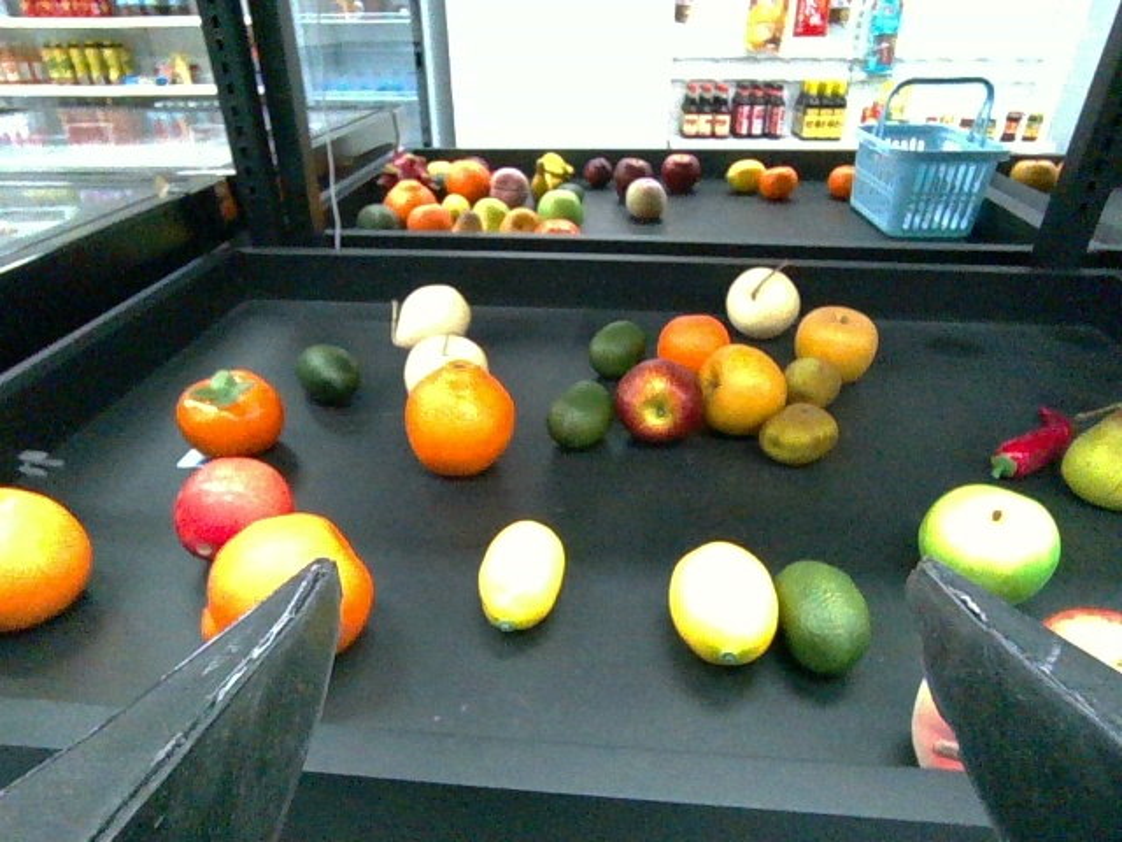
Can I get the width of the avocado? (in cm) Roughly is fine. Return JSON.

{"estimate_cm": 6}

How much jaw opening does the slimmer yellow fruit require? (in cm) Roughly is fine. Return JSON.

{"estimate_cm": 6}

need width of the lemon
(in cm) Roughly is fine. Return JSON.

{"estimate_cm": 7}

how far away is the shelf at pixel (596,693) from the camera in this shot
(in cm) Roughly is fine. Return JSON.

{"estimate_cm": 44}

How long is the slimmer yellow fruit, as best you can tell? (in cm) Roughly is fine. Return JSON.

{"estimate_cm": 8}

